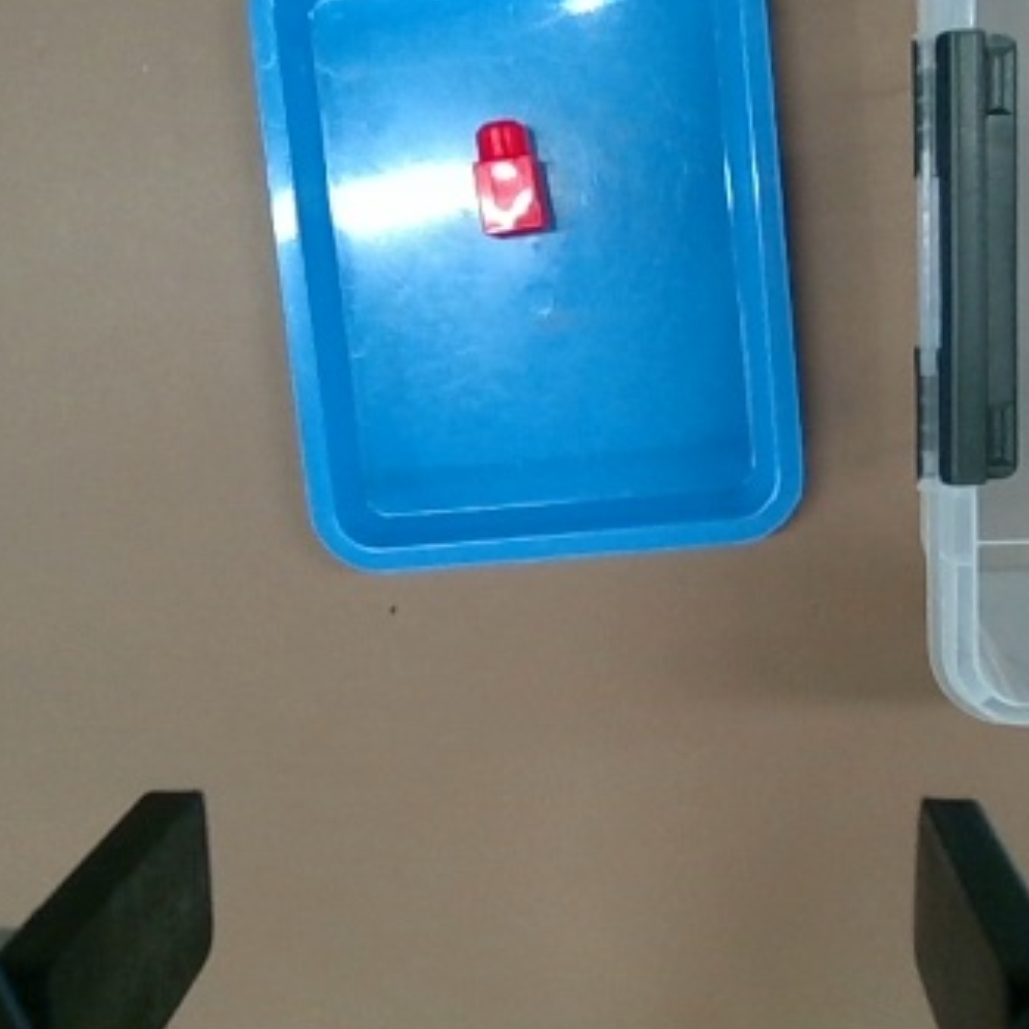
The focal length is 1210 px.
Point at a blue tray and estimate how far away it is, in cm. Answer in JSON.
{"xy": [570, 387], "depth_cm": 65.9}
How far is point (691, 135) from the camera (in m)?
0.640
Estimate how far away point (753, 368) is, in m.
0.643
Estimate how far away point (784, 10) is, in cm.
63.1
